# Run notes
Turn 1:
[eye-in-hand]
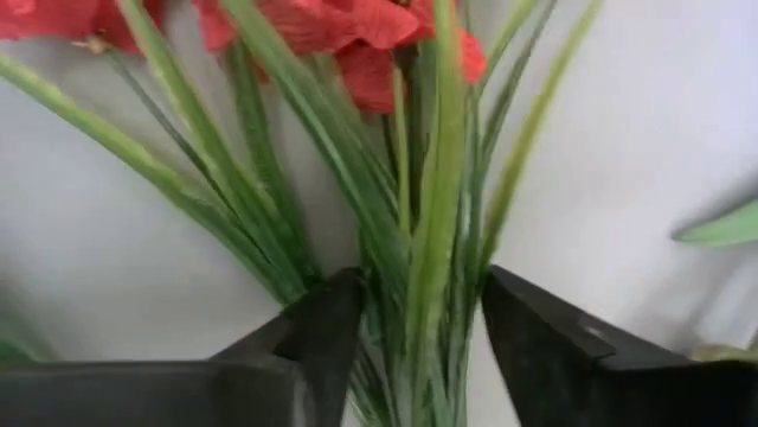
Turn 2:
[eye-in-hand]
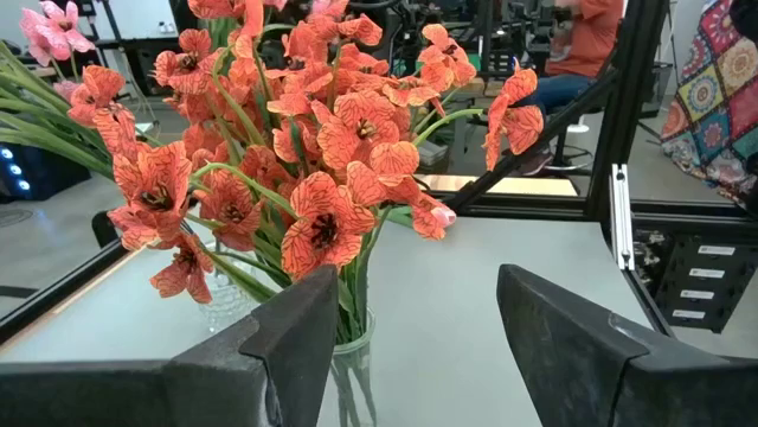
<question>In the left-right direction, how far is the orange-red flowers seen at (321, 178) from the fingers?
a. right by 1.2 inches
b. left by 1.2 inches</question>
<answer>b</answer>
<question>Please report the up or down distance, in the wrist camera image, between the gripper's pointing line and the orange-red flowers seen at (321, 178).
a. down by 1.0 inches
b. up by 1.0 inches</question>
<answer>b</answer>
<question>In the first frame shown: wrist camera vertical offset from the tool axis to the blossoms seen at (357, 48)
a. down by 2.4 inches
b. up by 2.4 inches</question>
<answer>b</answer>
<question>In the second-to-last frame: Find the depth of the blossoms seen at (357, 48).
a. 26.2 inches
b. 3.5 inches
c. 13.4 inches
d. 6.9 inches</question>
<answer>b</answer>
